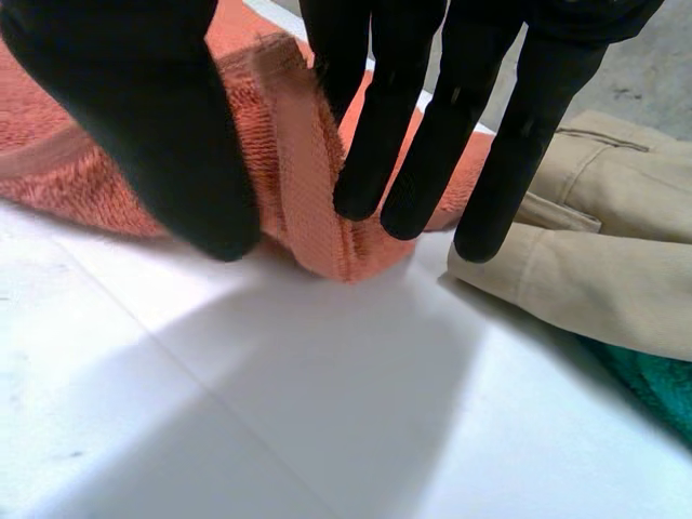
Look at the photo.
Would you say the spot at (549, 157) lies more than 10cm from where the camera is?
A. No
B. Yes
B.
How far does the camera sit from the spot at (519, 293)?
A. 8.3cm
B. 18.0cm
B.
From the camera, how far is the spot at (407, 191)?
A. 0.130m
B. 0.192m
A.
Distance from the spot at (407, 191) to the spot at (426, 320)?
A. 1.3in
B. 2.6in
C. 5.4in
B.
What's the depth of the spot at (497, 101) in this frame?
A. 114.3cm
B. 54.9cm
B.
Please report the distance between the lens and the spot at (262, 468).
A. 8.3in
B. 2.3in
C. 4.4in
C.
